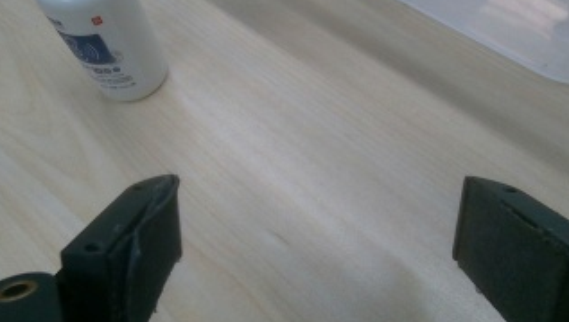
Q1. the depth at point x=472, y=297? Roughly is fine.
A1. Roughly 123 millimetres from the viewpoint.

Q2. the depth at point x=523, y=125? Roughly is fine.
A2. Roughly 151 millimetres from the viewpoint.

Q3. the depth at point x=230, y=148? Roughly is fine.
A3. Roughly 152 millimetres from the viewpoint.

